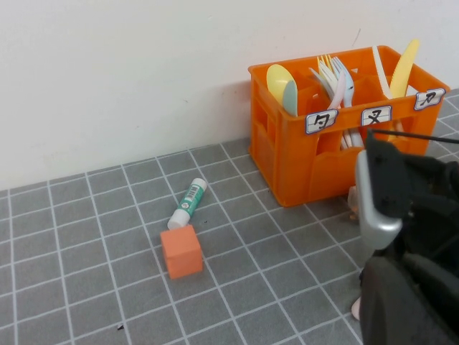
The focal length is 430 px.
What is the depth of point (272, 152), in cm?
53.9
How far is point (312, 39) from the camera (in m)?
0.63
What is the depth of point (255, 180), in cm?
59.7
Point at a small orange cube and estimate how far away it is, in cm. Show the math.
Position in the image: (181, 244)
Endpoints: (175, 229), (188, 274)
Size in the image = √((188 - 175)² + (274 - 229)²) = 47 px
Actual size ≈ 5.1 cm
Depth = focal length × actual size / size in the image = 430 × 5.1 / 47 = 46.7 cm
